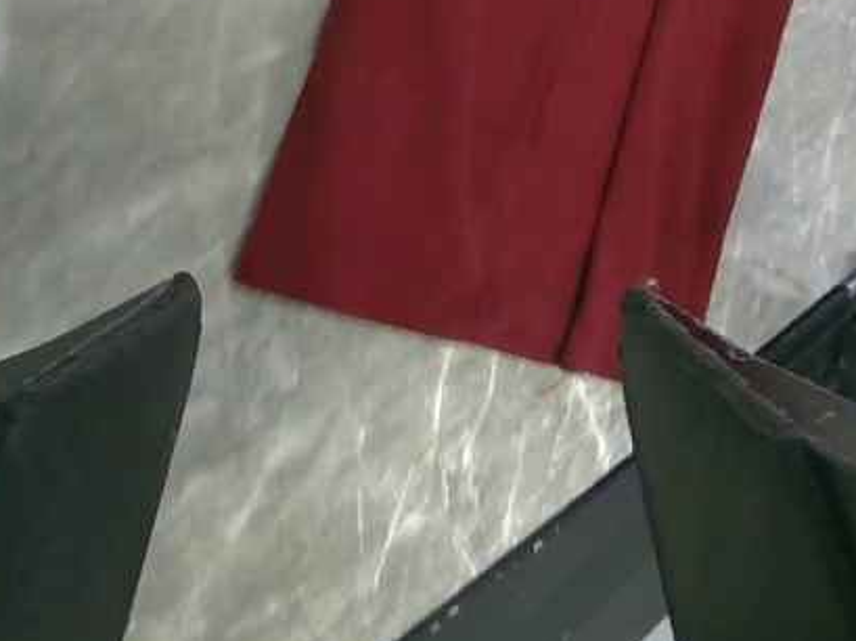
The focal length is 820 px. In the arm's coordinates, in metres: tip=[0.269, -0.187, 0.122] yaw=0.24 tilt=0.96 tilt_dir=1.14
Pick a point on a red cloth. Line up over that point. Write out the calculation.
Red cloth: at (517, 139)
Going straight down, the gripper lands at: (161, 211)
Error right in the picture ≈ 0.140 m
Error up in the picture ≈ 0.012 m
Picture right, in the arm's axes = (cos(yaw), sin(yaw)) = (cos(0.24), sin(0.24)) = (0.971, 0.238)
Picture up, in the arm's axes = (-sin(yaw), cos(yaw)) = (-0.238, 0.971)
Move = error right · picture right + error up · picture up = 0.140 · (0.971, 0.238) + 0.012 · (-0.238, 0.971) = (0.133, 0.045) m
Goal = tip + move = (0.269, -0.187) + (0.133, 0.045) = (0.402, -0.142) m
Distance to move = √(0.133² + 0.045²) = 0.140 m
Lined up already (within 0.02 m)? 0.140 ≥ 0.02, so no
